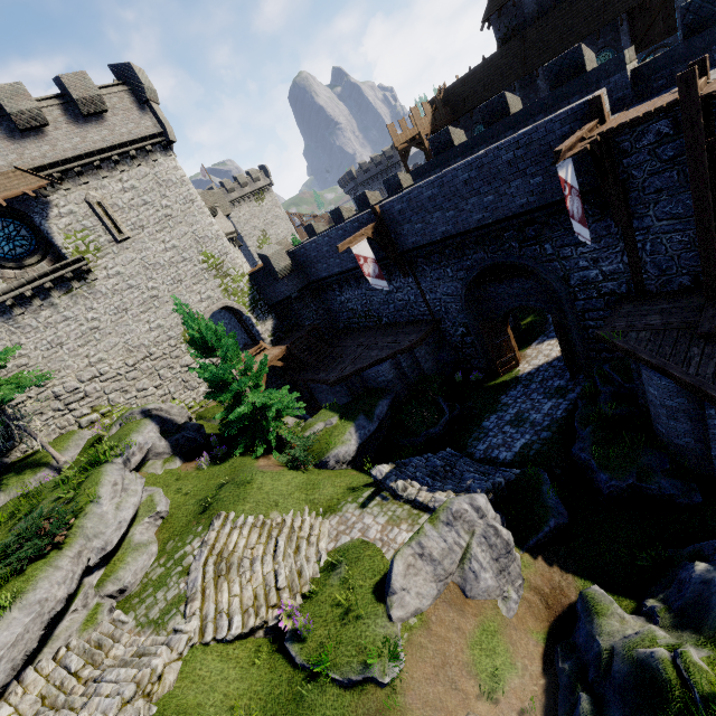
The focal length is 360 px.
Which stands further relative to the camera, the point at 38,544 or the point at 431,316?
the point at 431,316

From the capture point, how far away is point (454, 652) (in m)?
8.39

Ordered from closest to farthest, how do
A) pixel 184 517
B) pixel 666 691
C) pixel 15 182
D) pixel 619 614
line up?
pixel 666 691 < pixel 619 614 < pixel 184 517 < pixel 15 182

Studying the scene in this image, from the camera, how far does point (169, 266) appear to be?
859 inches

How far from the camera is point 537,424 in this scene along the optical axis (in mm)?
15320

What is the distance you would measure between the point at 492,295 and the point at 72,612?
20353 millimetres

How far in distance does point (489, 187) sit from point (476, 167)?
0.93 meters

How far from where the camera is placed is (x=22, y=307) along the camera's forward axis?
17781 millimetres

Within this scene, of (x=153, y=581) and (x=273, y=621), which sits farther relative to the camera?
(x=153, y=581)

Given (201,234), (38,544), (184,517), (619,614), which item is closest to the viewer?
(619,614)

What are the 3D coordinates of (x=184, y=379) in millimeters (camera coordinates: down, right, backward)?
(1329, -10600, -21812)

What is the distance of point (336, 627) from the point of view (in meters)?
8.91

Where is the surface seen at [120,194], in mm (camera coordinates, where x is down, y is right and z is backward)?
(-9292, -13478, -20297)

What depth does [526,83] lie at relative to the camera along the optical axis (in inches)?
1248

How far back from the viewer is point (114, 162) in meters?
20.0

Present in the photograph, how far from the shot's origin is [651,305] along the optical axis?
12.5 meters

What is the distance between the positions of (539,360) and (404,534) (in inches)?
521

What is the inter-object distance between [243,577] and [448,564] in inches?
236

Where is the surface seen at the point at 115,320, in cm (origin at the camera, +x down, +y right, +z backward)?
(-211, -1363, -2014)

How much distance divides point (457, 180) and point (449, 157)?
436 cm

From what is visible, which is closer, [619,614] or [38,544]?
[619,614]

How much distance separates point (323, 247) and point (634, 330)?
1707 centimetres

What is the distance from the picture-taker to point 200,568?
421 inches
